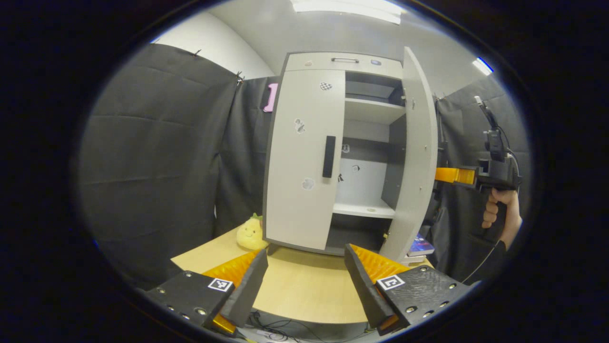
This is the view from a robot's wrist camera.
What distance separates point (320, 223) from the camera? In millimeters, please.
556
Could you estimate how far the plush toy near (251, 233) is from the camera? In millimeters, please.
666
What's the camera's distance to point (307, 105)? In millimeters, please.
532
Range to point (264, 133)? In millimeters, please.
1134
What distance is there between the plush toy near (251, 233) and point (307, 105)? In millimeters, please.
704
